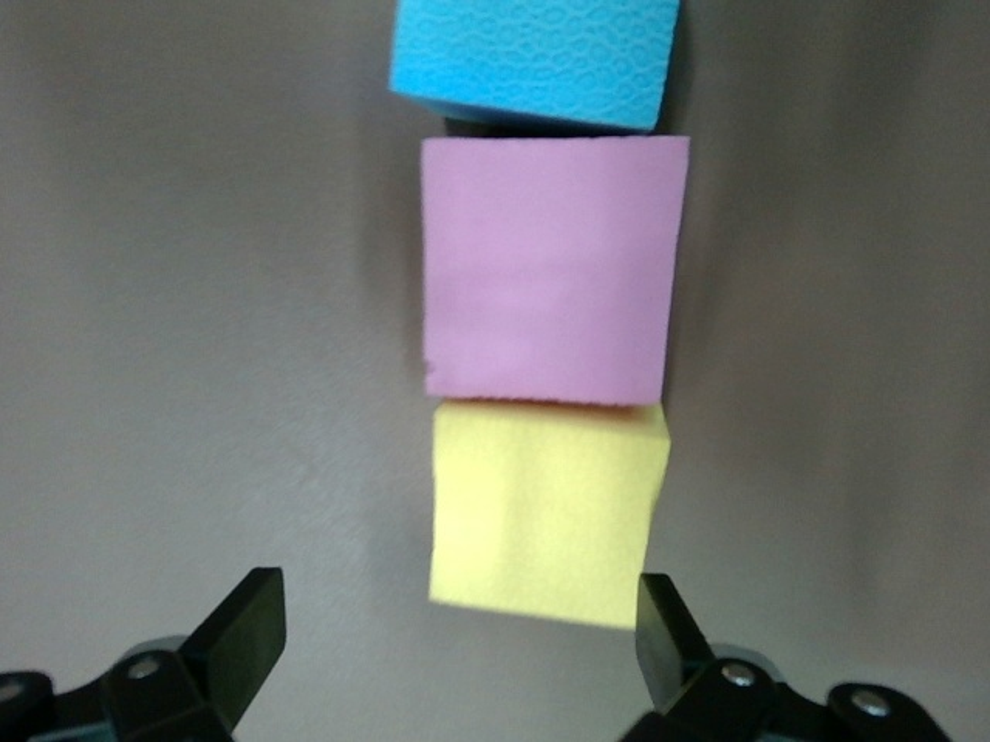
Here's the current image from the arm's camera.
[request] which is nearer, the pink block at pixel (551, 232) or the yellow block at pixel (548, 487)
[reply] pink block
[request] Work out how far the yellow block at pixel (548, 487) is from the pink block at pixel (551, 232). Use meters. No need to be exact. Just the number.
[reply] 0.07
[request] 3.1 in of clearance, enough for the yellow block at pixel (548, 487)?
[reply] Yes
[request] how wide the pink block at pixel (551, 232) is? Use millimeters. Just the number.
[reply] 58
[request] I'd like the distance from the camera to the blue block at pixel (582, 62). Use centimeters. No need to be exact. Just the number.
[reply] 13
